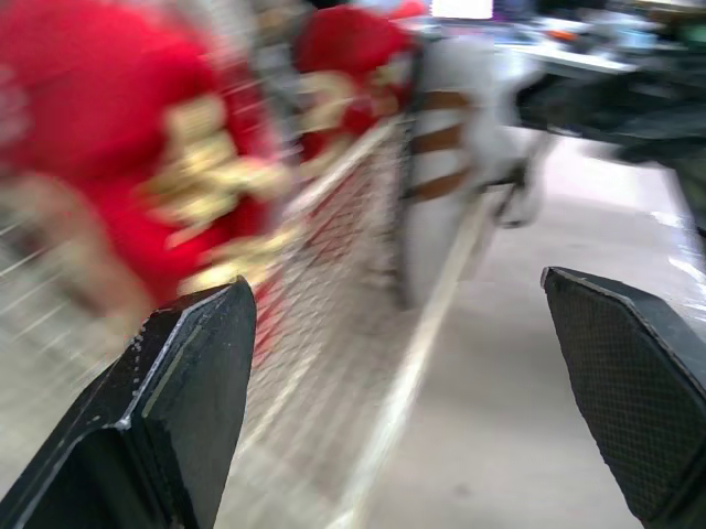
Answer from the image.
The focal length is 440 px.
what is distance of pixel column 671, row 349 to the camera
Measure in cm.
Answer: around 6.4 cm
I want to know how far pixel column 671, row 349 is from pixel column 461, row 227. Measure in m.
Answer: around 0.217 m
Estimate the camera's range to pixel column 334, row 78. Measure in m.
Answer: around 0.253 m
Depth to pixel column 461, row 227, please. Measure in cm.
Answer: around 27.6 cm
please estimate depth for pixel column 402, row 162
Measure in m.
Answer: around 0.269 m
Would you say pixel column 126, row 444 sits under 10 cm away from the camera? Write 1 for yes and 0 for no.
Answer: 1
